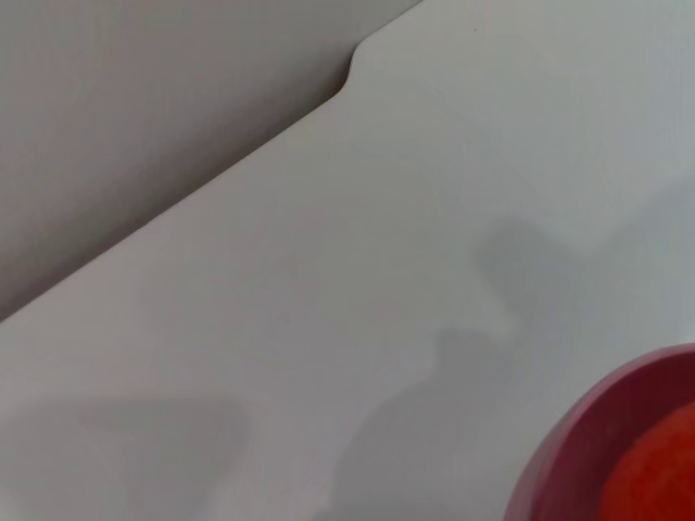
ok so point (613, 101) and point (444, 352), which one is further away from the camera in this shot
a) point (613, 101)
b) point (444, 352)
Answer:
a
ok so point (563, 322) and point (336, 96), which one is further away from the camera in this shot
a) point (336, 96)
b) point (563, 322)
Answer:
a
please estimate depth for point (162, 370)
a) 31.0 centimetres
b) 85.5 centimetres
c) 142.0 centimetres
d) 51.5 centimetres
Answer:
a
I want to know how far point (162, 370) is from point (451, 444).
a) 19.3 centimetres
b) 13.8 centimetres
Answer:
b
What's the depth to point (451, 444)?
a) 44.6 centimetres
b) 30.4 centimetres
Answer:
b
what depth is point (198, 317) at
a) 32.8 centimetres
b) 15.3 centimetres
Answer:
a
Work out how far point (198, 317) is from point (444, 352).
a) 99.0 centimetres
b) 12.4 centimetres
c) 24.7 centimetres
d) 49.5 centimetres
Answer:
b
